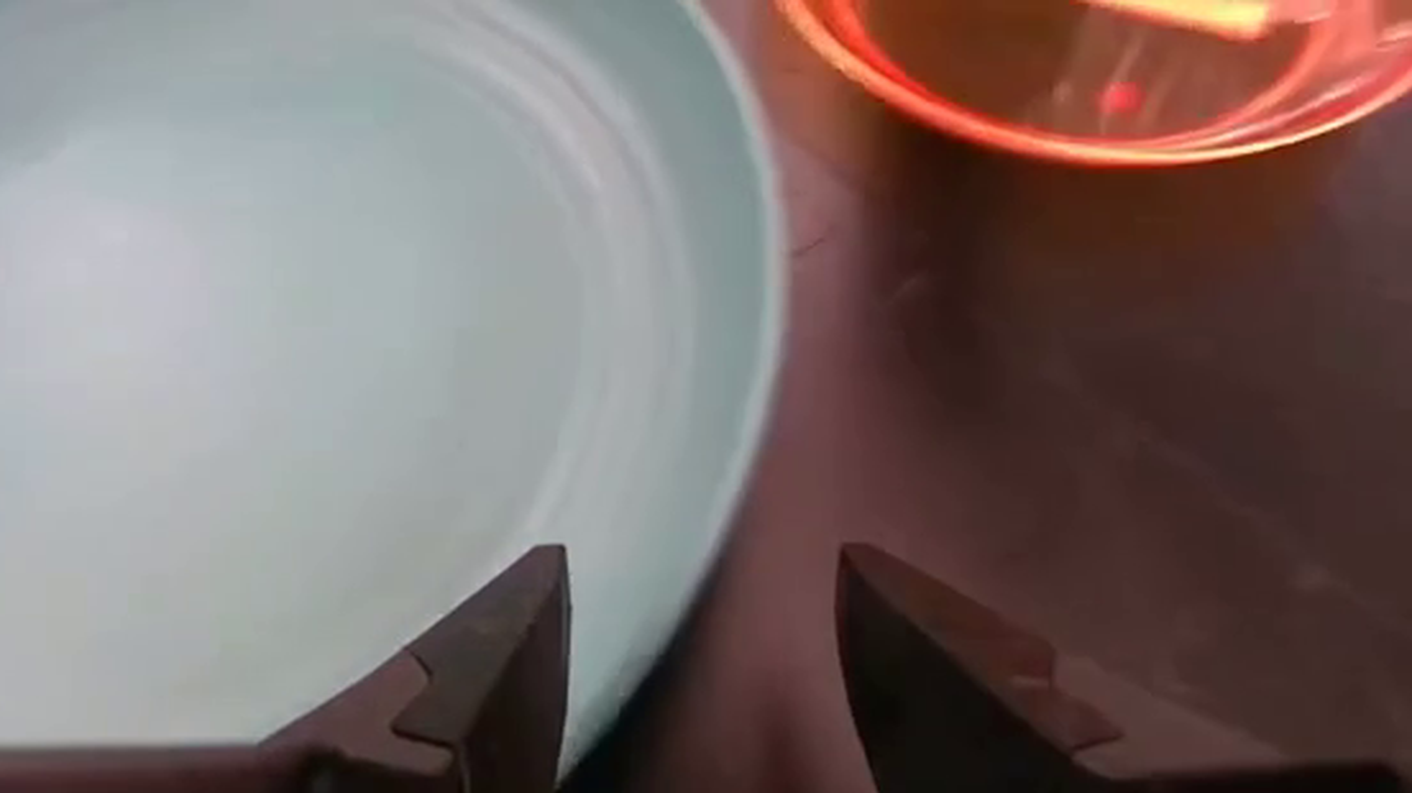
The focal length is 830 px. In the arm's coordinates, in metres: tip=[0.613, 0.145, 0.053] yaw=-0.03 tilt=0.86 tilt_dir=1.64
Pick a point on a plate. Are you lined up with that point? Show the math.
Plate: pixel (185, 384)
Going straight down, the gripper lands at: (705, 666)
Offset right in the image ~ -0.093 m
Offset up in the image ~ 0.049 m
Image right, in the arm's axes = (cos(yaw), sin(yaw)) = (cos(-0.03), sin(-0.03)) = (1.000, -0.030)
Image up, in the arm's axes = (-sin(yaw), cos(yaw)) = (0.030, 1.000)
Move = offset right * image right + offset up * image up = -0.093 * (1.000, -0.030) + 0.049 * (0.030, 1.000) = (-0.092, 0.052) m
Goal = tip + move = (0.613, 0.145) + (-0.092, 0.052) = (0.521, 0.197) m
Distance to move = sqrt((-0.092)**2 + 0.052**2) = 0.106 m
Lined up (within 0.02 m)? 0.106 >= 0.02, so no
